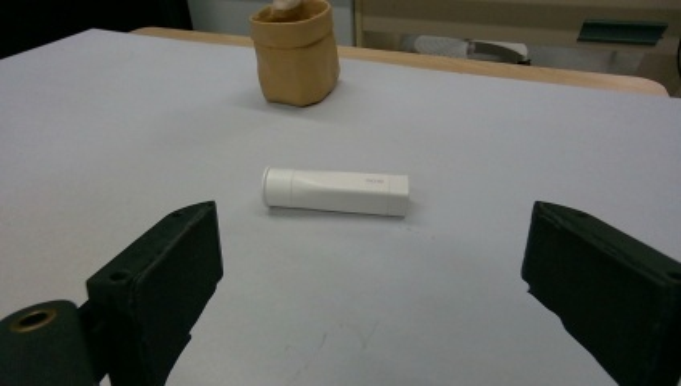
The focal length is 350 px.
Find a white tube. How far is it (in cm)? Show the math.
Position in the image: (336, 192)
Opposite edges: (263, 187), (407, 196)
Size in pixels = √((407 - 263)² + (196 - 187)²) = 144 px
Physical size ≈ 8.7 cm
Distance = focal length × physical size / size in pixels = 350 × 8.7 / 144 = 21.1 cm
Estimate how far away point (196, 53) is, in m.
0.467
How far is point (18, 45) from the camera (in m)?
1.140
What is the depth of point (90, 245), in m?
0.210
